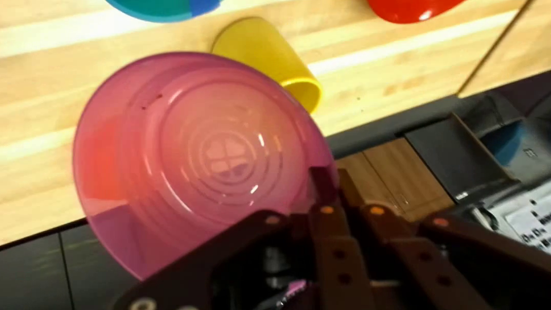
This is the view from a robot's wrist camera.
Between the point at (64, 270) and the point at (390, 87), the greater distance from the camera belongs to the point at (64, 270).
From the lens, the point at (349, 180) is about 154 mm away.
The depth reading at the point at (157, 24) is 342 mm.
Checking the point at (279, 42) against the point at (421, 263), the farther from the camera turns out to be the point at (279, 42).
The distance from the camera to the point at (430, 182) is 2383 mm.
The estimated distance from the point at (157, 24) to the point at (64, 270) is 1619 mm.
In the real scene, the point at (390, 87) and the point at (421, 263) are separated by 581 mm, point to point.
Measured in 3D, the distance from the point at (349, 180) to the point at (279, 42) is 249 mm.
